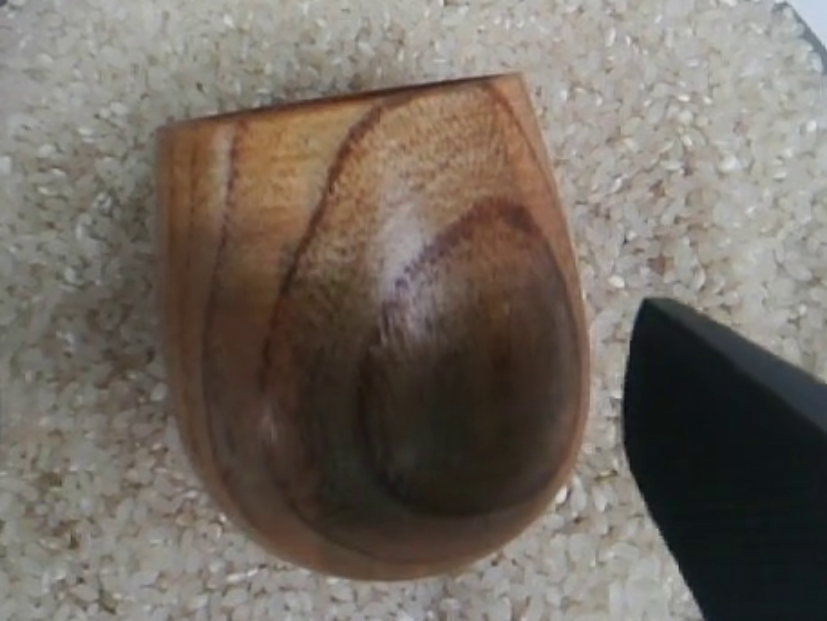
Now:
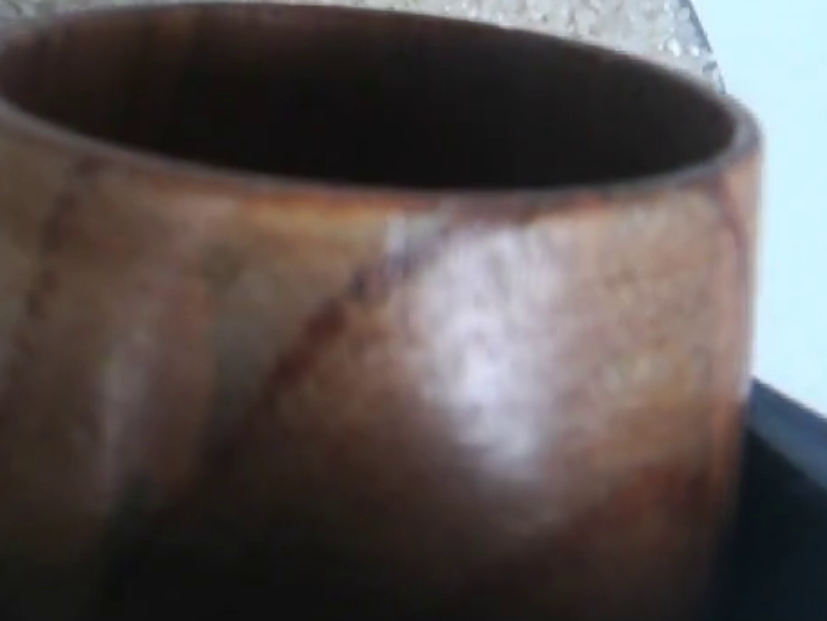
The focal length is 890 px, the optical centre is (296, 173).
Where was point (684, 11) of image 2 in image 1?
out of view
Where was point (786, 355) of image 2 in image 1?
out of view
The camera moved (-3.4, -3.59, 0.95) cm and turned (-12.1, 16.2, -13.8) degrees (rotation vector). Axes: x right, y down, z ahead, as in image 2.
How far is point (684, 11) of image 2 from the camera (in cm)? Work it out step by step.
Match in image 1: out of view, so can't triangulate
Estimated depth ≈ 20.2 cm
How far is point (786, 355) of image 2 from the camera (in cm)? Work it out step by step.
Match in image 1: out of view, so can't triangulate
Estimated depth ≈ 25.3 cm
